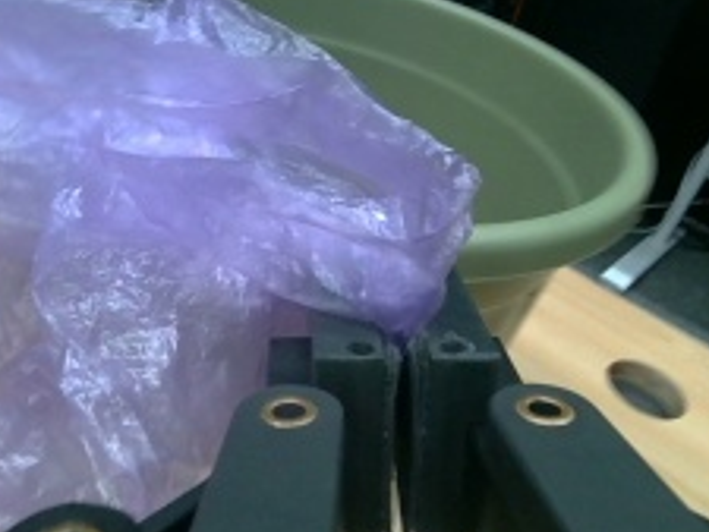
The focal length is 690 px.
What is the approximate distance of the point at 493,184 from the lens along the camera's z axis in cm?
29.0

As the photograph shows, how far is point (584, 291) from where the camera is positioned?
511 mm

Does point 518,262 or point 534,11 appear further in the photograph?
point 534,11

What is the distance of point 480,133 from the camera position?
0.29 meters

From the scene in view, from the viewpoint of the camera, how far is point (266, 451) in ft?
0.21

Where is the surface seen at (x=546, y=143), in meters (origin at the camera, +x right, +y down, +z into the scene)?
(0.073, -0.047, 0.264)

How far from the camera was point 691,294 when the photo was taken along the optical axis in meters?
1.84

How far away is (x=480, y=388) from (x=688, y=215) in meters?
2.21

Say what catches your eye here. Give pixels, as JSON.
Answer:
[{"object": "bag", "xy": [42, 184]}]

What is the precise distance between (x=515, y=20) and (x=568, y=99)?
6.408 ft

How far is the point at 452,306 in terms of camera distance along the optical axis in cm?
9.2

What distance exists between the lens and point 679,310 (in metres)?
1.77

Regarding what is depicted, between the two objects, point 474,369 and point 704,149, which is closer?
point 474,369

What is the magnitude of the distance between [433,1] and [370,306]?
238 millimetres

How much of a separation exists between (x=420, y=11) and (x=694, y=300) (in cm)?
175.6

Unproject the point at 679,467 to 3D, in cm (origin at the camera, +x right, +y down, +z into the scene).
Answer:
(17.8, 11.1, 38.9)

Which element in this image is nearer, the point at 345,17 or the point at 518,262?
the point at 518,262

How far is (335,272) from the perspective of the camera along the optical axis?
0.303 feet
